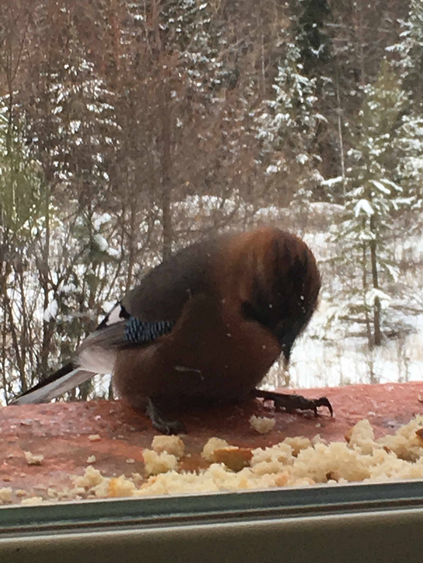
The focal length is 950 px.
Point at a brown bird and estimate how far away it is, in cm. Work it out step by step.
Pixel: (202, 326)
Opposite edges: (17, 403), (317, 270)
Size in the image = sqrt((317 - 17)^2 + (403 - 270)^2) = 328 px
True size ≈ 24.1 cm
Depth = focal length * true size / size in the image = 950 * 24.1 / 328 = 69.8 cm
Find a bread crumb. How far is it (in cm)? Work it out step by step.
Pixel: (233, 457)
Opposite edges: (213, 456), (250, 458)
Size in the image = sqrt((250 - 213)^2 + (458 - 456)^2) = 37 px
True size ≈ 2.4 cm
Depth = focal length * true size / size in the image = 950 * 2.4 / 37 = 61.6 cm
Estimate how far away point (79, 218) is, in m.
0.74
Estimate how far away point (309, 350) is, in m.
0.73
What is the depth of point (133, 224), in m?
0.74
